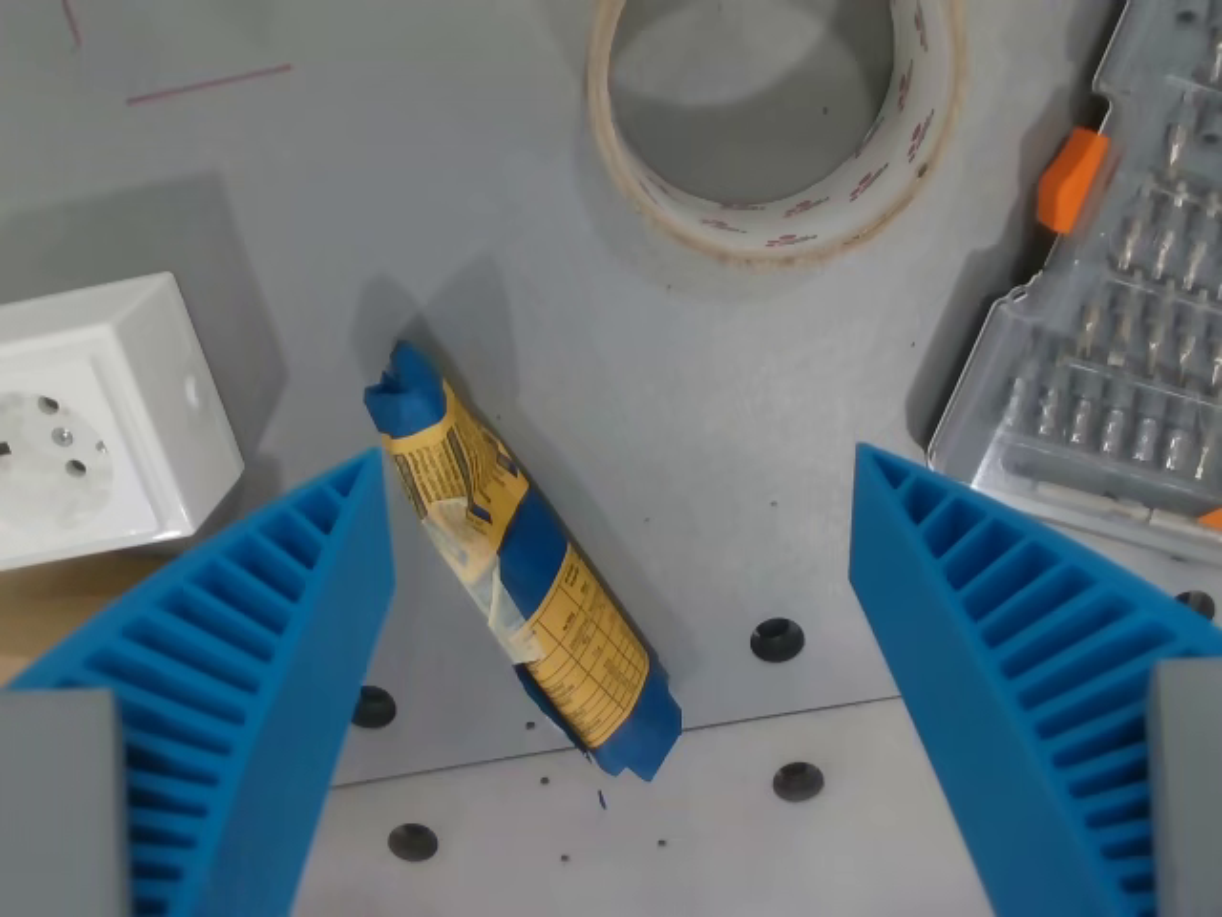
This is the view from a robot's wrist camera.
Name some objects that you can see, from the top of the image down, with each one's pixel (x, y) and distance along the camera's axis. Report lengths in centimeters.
1. tape roll: [844, 209], 28.9 cm
2. screwdriver bit set: [1089, 398], 32.8 cm
3. white power socket: [115, 432], 29.4 cm

